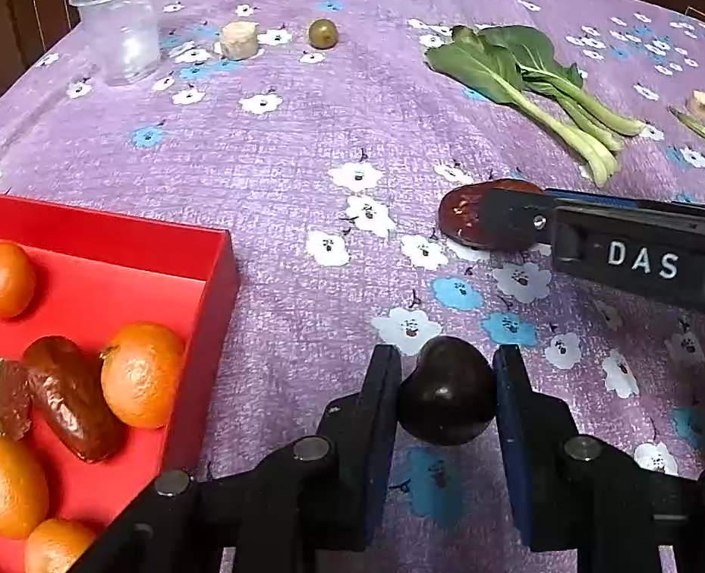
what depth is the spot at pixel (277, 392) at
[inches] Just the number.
6.7
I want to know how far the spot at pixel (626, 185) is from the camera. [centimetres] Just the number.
24.1
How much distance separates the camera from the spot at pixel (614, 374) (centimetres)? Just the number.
17.1
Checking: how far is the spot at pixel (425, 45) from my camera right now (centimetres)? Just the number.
33.6
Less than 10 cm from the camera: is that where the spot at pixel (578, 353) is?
no
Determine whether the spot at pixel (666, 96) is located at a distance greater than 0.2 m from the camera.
yes
